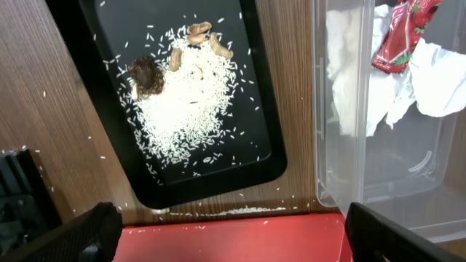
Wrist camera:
> On the wrist camera, does the arm need to shift up or down to be pointed dead at the black tray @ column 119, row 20? Answer in JSON.
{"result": "up"}
> Left or right: which way must the jaws travel to line up with the black tray? Answer in JSON.
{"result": "left"}
> how far forward must the claw go to be level with the black tray
[centimeters] Answer in JSON.
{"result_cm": 21.3}
